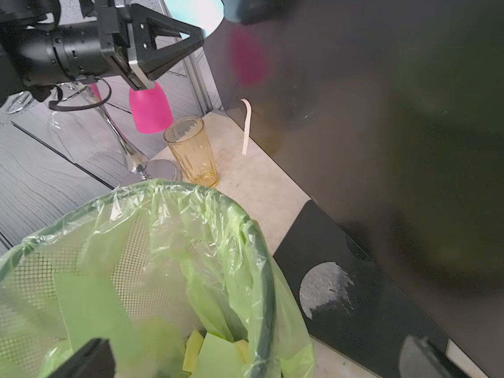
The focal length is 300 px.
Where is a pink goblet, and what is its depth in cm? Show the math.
Location: (150, 113)
Endpoints: (132, 114), (168, 103)
Span in the image = sqrt((168 - 132)^2 + (114 - 103)^2) = 38 px
Real span: about 7.5 cm
Distance from the camera = focal length * real span / span in the image = 300 * 7.5 / 38 = 59.2 cm
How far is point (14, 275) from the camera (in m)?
0.245
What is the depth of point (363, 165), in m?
0.211
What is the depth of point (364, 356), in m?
0.362
